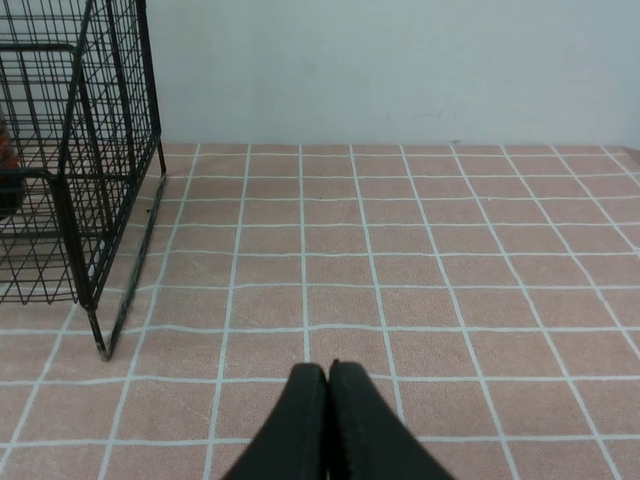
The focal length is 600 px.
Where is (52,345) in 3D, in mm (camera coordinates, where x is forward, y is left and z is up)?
(353, 157, -62)

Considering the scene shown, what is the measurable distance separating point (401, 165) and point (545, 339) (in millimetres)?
236

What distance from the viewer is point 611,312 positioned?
38.8 cm

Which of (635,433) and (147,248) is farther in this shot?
(147,248)

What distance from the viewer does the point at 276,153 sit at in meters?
0.572

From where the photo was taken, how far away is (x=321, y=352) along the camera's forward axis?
35.2 cm

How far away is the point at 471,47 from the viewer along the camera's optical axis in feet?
1.798

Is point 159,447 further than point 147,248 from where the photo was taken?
No

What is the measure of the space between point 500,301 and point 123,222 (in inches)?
10.18

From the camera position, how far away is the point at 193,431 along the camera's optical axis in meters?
0.303

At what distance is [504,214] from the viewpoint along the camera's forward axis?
487mm

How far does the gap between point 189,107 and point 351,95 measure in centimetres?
15.3

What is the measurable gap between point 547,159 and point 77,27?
1.418 ft

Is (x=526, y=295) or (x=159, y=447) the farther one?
(x=526, y=295)

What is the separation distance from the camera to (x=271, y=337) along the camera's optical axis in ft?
1.185

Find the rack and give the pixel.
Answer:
(89, 200)

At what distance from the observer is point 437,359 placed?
0.349 m

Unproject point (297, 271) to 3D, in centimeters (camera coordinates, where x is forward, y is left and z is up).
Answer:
(41.8, 1.6, -2.2)
